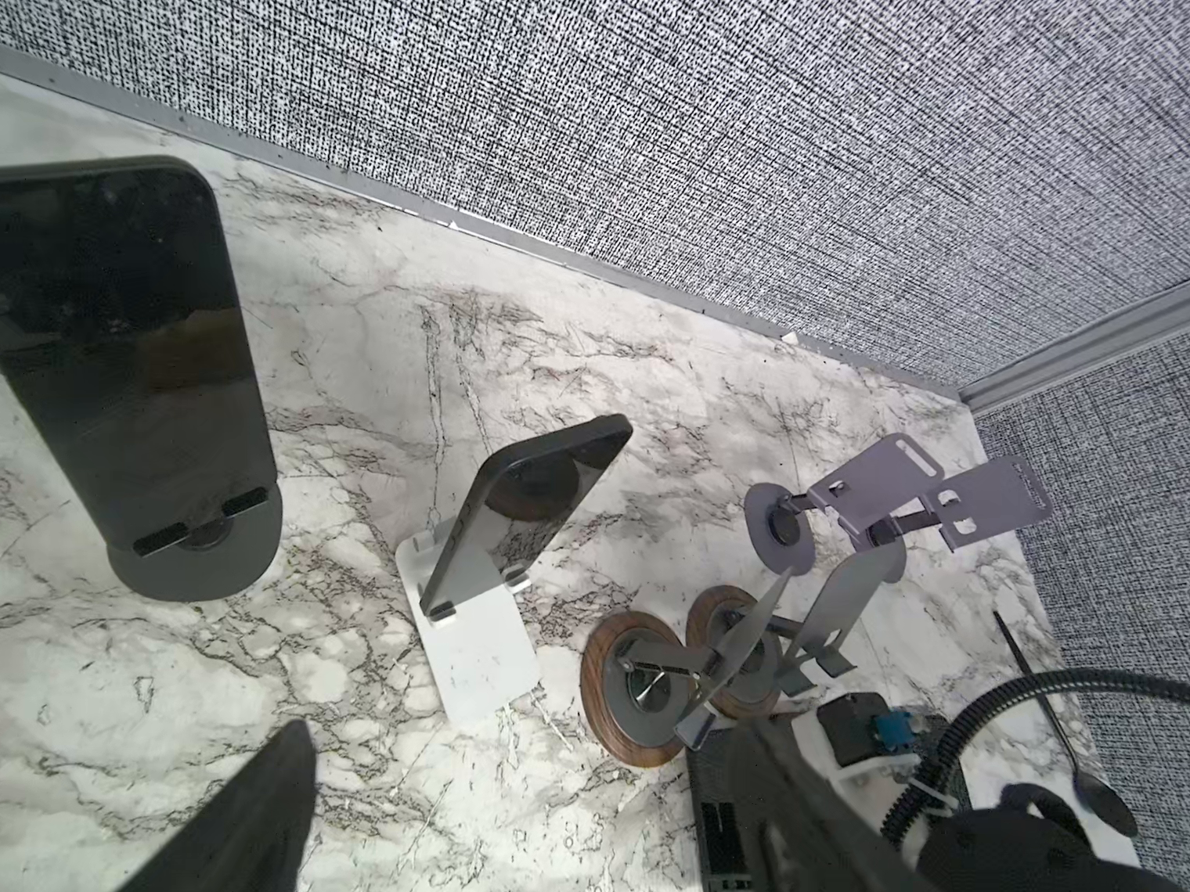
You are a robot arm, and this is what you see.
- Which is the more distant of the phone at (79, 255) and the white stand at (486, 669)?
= white stand
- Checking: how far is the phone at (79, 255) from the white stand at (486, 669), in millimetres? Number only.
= 270
